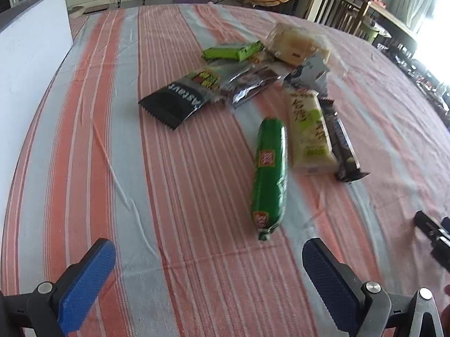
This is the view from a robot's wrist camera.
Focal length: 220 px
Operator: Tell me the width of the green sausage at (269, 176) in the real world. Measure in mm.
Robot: 22 mm
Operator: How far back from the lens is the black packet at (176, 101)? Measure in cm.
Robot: 18.0 cm
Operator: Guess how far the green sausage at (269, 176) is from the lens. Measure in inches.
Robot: 5.6 in
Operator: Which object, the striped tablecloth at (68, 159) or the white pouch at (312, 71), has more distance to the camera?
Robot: The white pouch
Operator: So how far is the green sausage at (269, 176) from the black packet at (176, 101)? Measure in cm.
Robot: 10.0 cm
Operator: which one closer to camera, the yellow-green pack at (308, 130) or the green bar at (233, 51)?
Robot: The yellow-green pack
